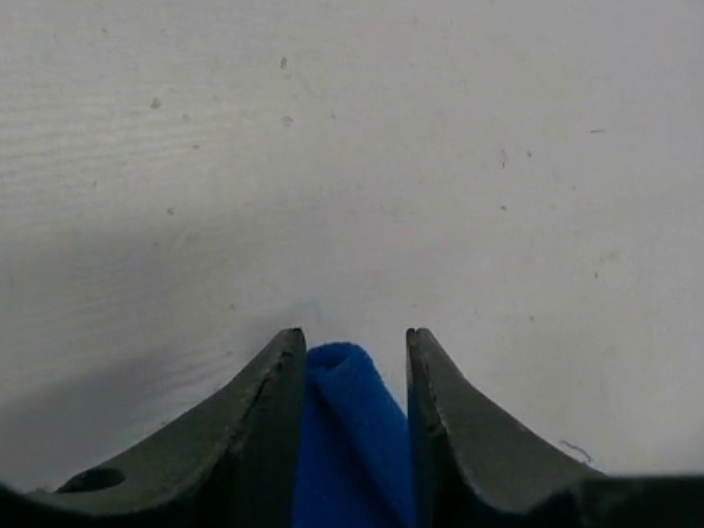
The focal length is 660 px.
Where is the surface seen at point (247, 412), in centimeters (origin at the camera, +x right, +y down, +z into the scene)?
(-1.5, 2.1, 9.7)

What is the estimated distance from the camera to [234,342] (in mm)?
205

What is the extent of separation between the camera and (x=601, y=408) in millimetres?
300

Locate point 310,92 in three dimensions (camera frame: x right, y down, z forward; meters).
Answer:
(-0.013, -0.057, 0.216)

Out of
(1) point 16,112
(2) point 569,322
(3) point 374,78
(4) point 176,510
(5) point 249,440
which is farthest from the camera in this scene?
(2) point 569,322

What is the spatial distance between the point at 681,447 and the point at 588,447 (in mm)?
78

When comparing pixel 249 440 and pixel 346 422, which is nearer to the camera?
pixel 249 440

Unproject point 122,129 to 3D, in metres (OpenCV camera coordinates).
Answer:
(-0.063, -0.037, 0.185)

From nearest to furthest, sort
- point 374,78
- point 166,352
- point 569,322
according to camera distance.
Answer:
point 166,352, point 374,78, point 569,322

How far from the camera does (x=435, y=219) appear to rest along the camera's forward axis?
0.245 m

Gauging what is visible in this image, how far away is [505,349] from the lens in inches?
10.46

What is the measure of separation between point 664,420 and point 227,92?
268 millimetres

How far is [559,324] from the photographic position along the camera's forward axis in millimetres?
283

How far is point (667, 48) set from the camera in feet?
1.065

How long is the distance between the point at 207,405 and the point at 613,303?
0.813 feet

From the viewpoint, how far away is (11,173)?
171 mm

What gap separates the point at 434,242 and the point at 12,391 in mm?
143

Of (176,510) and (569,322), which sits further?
(569,322)

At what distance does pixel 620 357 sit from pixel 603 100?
0.121 m

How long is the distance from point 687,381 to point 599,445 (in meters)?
0.077

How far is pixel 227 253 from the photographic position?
0.202 m

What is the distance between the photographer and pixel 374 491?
0.221 metres

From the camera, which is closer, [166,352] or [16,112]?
[16,112]
